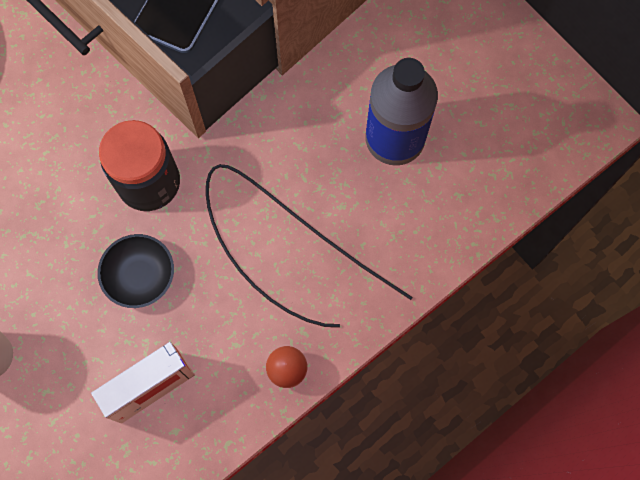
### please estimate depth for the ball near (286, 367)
86.6 cm

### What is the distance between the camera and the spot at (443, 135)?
98.4 cm

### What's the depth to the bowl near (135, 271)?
93.4 cm

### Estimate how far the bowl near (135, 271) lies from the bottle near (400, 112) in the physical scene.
33.0 cm

